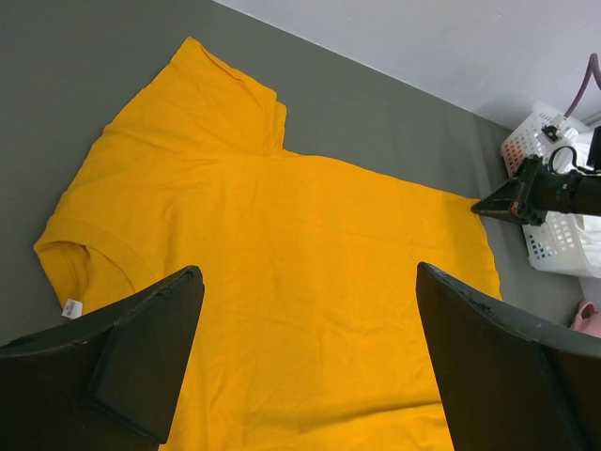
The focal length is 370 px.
The along-axis distance from the fingertips to the cloth at pixel <307, 246> works out to 19 centimetres.
Measured left/right from the fingertips, the little white size tag at pixel <73, 307> sits 19 centimetres left.
From the viewpoint of this photo, the little white size tag at pixel <73, 307> is 29 centimetres away.
